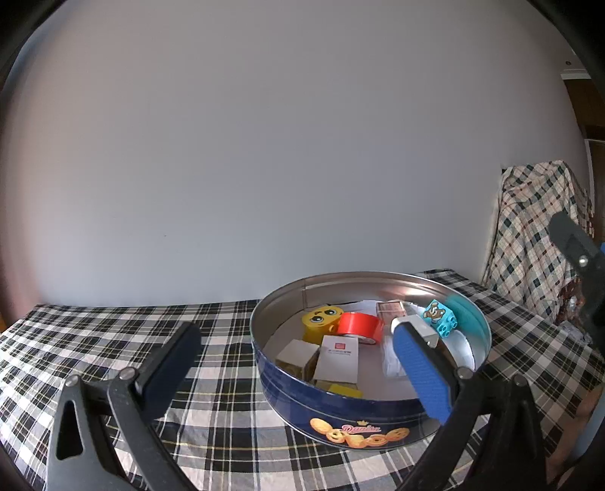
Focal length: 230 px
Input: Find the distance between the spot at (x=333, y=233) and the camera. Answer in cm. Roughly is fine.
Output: Somewhere near 40cm.
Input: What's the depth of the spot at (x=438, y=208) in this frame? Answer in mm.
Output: Roughly 435mm from the viewpoint.
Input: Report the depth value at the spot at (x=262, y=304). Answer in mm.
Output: It's 241mm away.
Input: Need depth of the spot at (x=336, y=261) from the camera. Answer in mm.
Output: Estimated at 419mm.
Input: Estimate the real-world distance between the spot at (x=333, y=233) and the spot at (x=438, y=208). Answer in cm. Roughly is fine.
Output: About 26cm apart.
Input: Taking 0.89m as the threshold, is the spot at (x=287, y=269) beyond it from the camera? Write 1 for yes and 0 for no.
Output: 0
